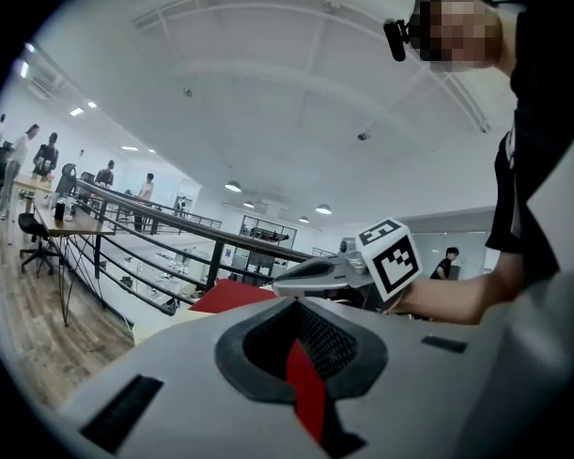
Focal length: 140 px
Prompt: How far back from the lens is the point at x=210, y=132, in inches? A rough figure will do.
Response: 131 inches.

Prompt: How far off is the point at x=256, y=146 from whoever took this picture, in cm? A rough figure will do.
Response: 369 centimeters.

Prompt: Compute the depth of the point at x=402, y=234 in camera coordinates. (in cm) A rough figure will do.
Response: 13 centimeters.

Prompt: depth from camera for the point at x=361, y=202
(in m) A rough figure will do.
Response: 4.22 meters.

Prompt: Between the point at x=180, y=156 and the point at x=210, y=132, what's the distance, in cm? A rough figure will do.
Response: 114 centimeters.

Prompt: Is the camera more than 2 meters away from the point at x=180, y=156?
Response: Yes.

